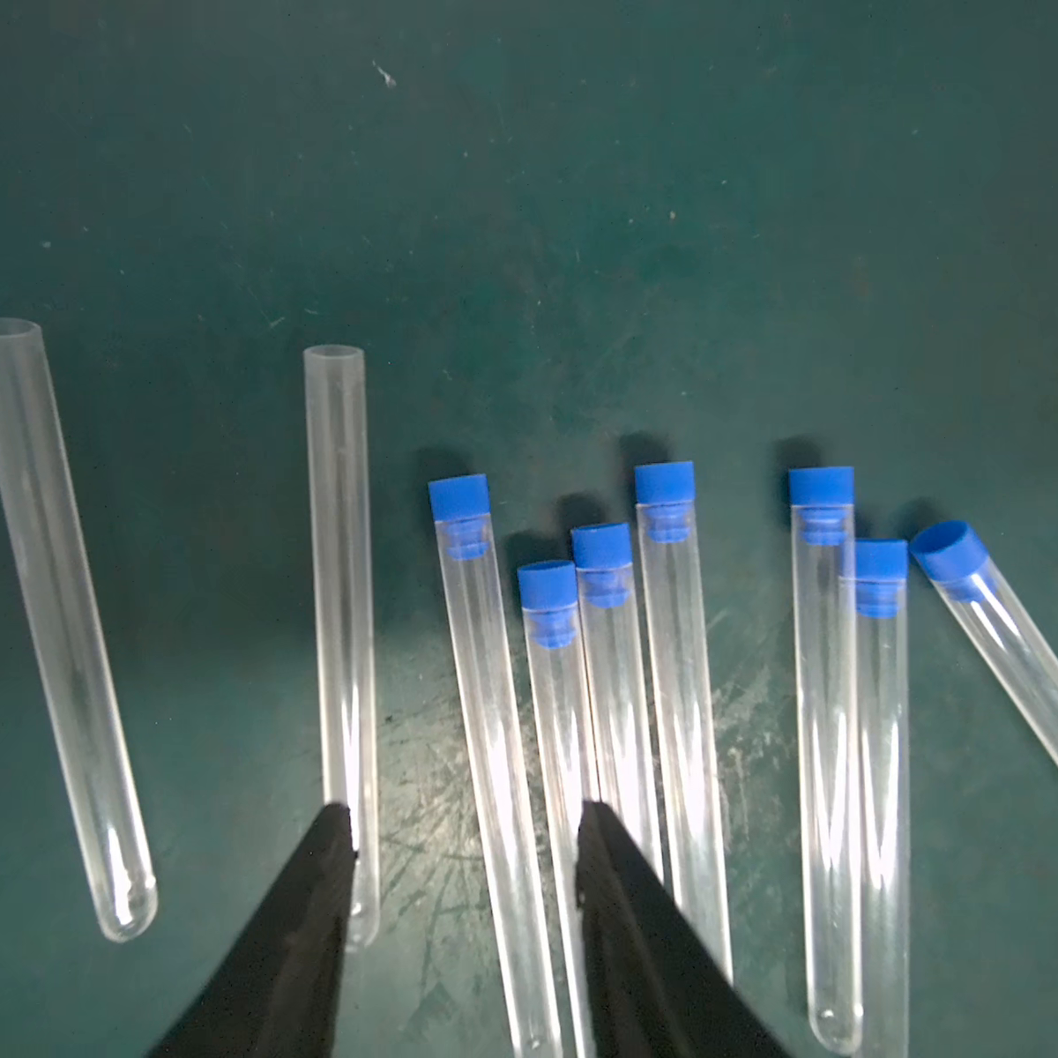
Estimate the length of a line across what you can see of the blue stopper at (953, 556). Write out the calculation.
Actual size ≈ 2.3 cm
Endpoints: (931, 527), (982, 596)
Size in pixels = √((982 - 931)² + (596 - 527)²) = 86 px
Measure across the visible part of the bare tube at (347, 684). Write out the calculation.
Actual size ≈ 15.1 cm
Endpoints: (333, 346), (359, 947)
Size in pixels = √((359 - 333)² + (947 - 346)²) = 602 px
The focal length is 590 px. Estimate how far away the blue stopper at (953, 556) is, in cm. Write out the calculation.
Distance = focal length · actual size / size in pixels = 590 · 2.3 / 86 = 15.8 cm
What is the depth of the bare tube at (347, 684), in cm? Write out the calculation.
Distance = focal length · actual size / size in pixels = 590 · 15.1 / 602 = 14.8 cm
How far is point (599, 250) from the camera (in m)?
0.160
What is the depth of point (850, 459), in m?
0.169
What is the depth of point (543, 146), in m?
0.158
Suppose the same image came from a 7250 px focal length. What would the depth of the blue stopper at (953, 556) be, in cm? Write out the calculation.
Distance = focal length · actual size / size in pixels = 7250 · 2.3 / 86 = 193.9 cm
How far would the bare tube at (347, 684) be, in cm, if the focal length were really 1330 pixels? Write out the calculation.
Distance = focal length · actual size / size in pixels = 1330 · 15.1 / 602 = 33.4 cm
